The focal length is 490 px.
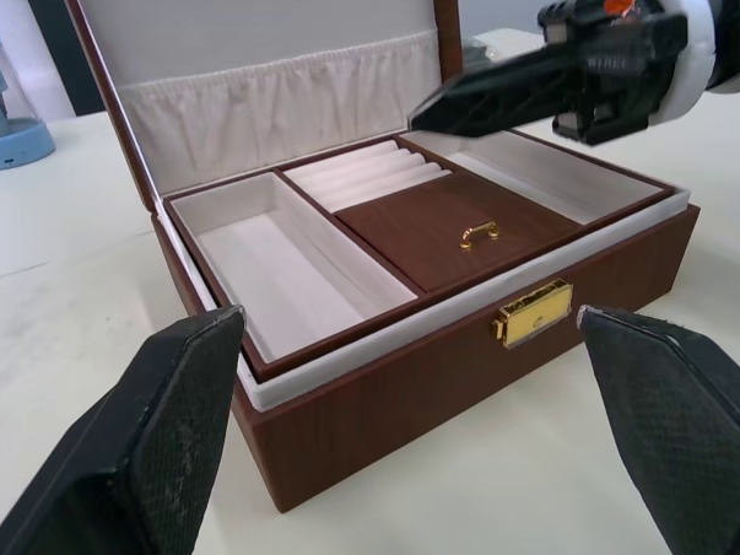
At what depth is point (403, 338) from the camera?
0.546ft

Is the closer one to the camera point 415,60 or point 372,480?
point 372,480

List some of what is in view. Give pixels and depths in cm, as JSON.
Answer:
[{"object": "tray", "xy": [433, 230], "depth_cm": 21.2}, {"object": "small gold handle", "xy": [477, 235], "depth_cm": 20.5}]

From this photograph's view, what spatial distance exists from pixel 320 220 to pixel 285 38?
13.4 centimetres

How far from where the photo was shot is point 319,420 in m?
0.16

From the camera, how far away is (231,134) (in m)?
0.29

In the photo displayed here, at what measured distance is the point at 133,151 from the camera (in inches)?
10.40

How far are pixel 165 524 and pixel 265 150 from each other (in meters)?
0.27

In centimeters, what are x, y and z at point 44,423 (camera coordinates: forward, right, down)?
(21.8, -14.8, 6.6)

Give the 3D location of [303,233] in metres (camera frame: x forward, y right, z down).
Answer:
(0.261, -0.036, -0.024)

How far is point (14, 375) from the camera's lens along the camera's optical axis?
24.6cm

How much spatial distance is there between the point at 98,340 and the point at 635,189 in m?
0.29

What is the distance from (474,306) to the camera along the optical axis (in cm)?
17.8

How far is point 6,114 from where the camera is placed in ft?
1.61

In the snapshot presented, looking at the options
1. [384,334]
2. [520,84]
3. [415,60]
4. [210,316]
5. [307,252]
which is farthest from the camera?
[415,60]

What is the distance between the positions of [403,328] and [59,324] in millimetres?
223

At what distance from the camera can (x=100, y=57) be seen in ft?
0.80
